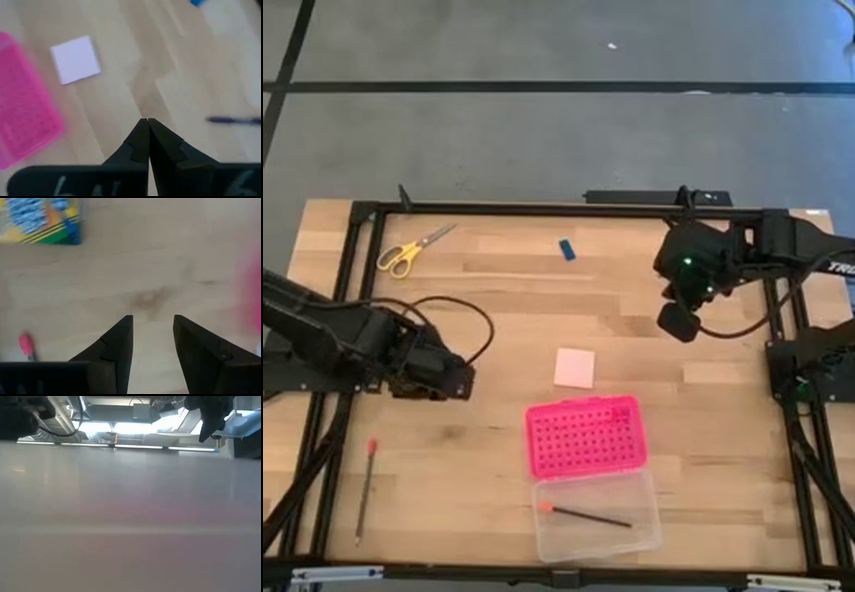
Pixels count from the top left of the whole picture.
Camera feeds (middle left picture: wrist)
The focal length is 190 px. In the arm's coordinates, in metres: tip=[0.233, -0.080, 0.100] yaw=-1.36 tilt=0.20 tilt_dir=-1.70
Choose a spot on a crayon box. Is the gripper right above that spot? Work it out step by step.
Crayon box: pixel (18, 212)
Spot straight below the gripper: (124, 269)
Gap right in the picture ≈ -0.087 m
Gap up in the picture ≈ 0.061 m
Picture right, in the arm's axes = (cos(yaw), sin(yaw)) = (cos(-1.36), sin(-1.36)) = (0.209, -0.978)
Picture up, in the arm's axes = (-sin(yaw), cos(yaw)) = (0.978, 0.209)
Move = gap right × picture right + gap up × picture up = -0.087 × (0.209, -0.978) + 0.061 × (0.978, 0.209) = (0.041, 0.098) m
Goal = tip + move = (0.233, -0.080) + (0.041, 0.098) = (0.274, 0.018) m
Distance to move = √(0.041² + 0.098²) = 0.106 m
Lined up (within 0.02 m)? 0.106 ≥ 0.02, so no
